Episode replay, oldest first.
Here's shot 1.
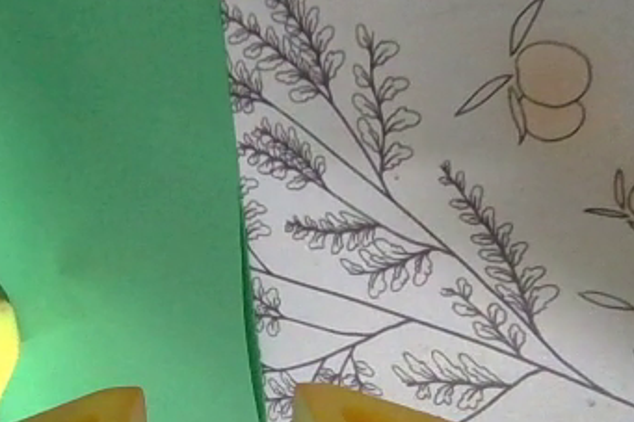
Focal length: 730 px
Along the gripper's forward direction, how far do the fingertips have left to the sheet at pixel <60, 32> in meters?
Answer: About 0.077 meters along the axis.
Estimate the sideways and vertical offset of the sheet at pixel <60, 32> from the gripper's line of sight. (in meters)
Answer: Go 0.032 meters left and 0.029 meters up.
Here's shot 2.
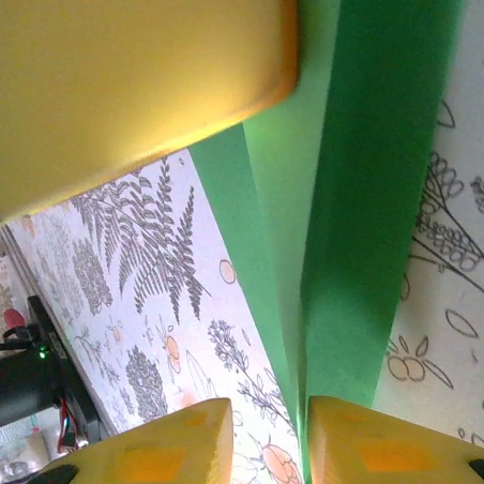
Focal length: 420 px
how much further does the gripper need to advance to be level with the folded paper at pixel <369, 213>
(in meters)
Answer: 0.008 meters from the fingertips.
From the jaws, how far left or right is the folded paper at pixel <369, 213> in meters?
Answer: I'd say 0.019 meters right.
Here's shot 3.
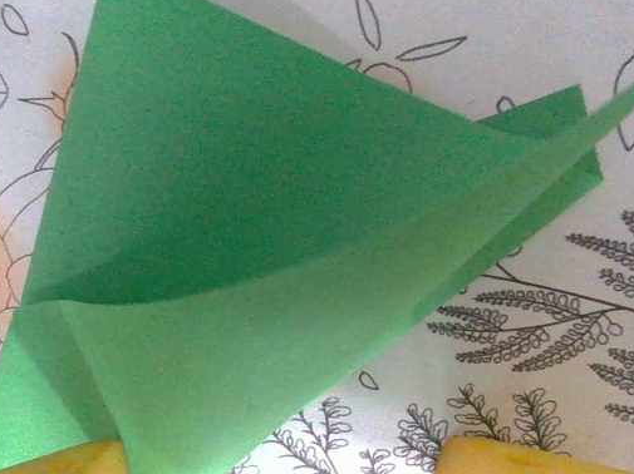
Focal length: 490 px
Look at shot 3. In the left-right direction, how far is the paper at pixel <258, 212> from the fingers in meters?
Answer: Looks like 0.006 meters left.
